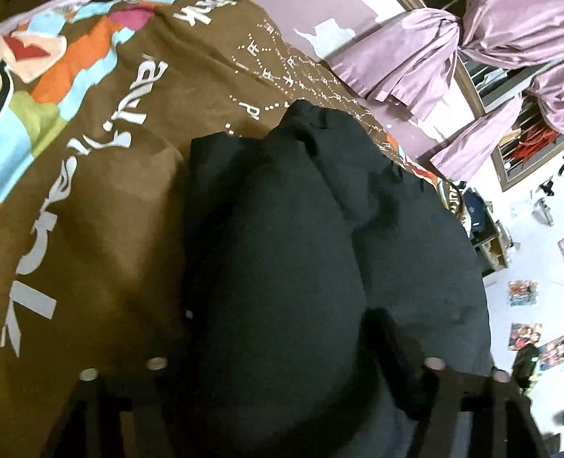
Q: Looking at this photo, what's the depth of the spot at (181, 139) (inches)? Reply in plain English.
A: The spot at (181, 139) sits about 7.7 inches away.
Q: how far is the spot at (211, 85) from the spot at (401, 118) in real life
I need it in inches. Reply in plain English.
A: About 40.6 inches.
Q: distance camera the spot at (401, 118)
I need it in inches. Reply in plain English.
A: 39.2 inches from the camera.
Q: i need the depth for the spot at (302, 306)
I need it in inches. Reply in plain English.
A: Estimated at 3.7 inches.
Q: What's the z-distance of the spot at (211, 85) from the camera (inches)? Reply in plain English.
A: 10.4 inches, roughly.
